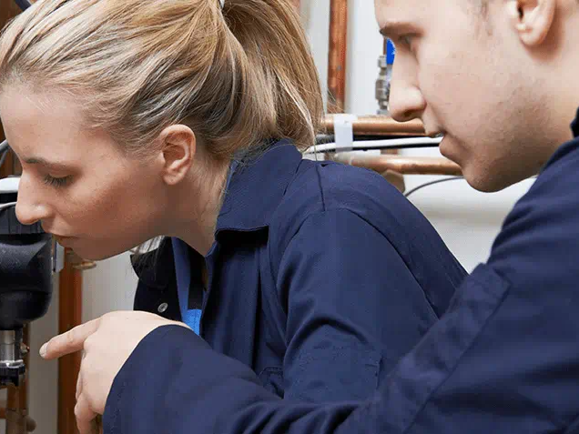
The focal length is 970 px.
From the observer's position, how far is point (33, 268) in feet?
4.51

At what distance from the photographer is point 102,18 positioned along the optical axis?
1000 millimetres

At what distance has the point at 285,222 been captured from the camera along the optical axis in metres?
0.92

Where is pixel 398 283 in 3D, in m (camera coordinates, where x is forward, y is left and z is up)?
(0.85, -0.10, -0.06)

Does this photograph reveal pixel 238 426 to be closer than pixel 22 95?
Yes

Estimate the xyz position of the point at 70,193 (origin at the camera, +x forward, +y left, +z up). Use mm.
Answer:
(1017, 232, 25)

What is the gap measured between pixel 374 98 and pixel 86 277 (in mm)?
779

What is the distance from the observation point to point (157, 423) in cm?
58

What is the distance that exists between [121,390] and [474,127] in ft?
0.93

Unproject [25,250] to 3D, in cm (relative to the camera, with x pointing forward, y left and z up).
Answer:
(137, 38, -5)

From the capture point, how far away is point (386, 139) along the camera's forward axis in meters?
1.86

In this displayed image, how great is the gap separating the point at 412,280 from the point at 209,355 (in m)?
0.32

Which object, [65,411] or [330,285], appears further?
[65,411]

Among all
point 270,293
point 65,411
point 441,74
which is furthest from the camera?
point 65,411

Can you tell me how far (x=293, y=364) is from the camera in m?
0.80

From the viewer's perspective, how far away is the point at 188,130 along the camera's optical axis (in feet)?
3.35

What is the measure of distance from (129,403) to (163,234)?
0.50 meters

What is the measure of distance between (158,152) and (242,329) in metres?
0.21

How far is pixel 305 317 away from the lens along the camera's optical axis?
81 centimetres

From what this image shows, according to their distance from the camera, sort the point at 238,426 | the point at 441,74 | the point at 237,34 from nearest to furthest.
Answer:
the point at 238,426 < the point at 441,74 < the point at 237,34

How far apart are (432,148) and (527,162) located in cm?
152

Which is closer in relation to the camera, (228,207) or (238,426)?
(238,426)

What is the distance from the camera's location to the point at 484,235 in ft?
7.12
